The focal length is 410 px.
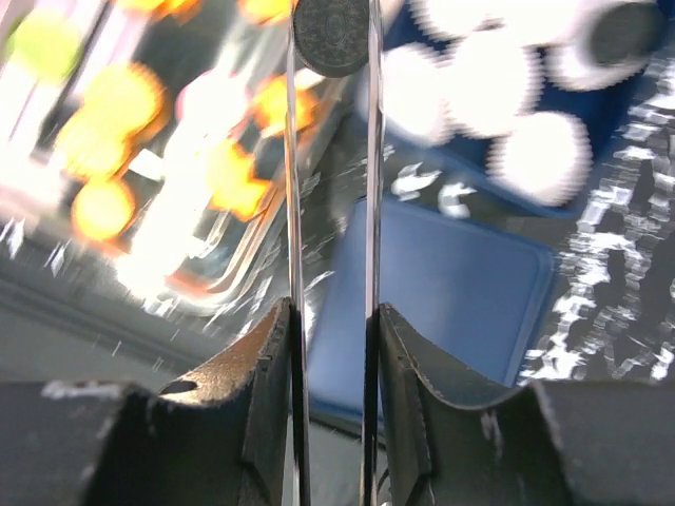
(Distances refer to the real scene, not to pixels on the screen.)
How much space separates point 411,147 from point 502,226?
112 mm

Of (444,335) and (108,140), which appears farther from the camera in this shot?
(444,335)

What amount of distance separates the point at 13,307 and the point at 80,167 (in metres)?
0.132

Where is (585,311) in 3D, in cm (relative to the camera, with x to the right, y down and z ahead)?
(21.7, 4.8, 36.4)

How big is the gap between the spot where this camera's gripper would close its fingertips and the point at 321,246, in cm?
19.6

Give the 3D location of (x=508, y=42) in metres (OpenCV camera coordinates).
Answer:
(0.124, -0.160, 0.304)

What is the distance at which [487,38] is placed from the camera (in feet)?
0.990

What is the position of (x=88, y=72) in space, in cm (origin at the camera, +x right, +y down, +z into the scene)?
(-19.6, -14.3, 31.5)

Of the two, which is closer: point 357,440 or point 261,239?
point 261,239

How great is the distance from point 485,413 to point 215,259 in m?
0.321

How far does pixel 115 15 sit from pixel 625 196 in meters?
0.442

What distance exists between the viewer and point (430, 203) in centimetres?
34.4

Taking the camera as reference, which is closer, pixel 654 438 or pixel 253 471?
pixel 654 438

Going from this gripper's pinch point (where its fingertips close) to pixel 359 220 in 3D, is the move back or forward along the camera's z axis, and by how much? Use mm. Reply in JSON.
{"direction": "forward", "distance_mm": 192}

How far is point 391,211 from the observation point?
1.122ft

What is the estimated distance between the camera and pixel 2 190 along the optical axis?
1.045 ft

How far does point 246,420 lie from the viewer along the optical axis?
0.201ft

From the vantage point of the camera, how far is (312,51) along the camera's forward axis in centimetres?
9.9

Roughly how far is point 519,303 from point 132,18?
1.277 feet

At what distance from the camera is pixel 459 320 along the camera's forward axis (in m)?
0.358

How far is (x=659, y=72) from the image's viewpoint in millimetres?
344

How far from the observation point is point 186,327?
0.352 meters

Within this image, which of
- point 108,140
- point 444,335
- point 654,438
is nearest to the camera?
point 654,438

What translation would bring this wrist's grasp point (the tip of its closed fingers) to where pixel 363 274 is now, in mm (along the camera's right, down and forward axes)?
(20, -5, 197)

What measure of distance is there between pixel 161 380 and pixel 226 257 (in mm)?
118

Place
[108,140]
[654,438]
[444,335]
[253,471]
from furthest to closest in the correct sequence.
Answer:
[444,335], [108,140], [253,471], [654,438]

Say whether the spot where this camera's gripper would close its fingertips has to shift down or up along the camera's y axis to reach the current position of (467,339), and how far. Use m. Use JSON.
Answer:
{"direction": "down", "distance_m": 0.053}
